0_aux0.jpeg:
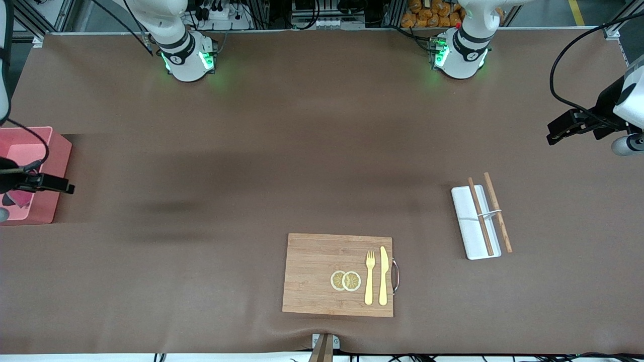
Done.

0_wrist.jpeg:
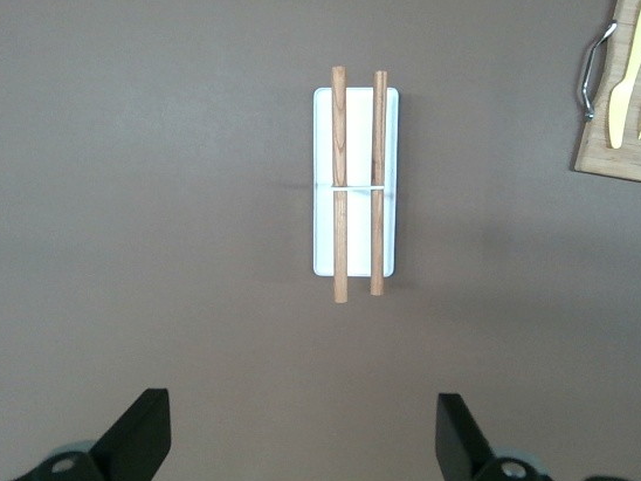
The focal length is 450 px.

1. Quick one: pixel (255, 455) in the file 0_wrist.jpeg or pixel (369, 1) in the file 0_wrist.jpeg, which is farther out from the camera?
pixel (255, 455) in the file 0_wrist.jpeg
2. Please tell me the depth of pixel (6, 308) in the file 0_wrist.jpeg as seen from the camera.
65.2 centimeters
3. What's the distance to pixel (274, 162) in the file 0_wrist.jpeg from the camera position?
59.6 centimeters
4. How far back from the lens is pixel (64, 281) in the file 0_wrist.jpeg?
64.0 centimeters
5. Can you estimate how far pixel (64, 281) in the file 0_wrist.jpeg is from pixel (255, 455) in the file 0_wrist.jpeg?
36.9 centimeters
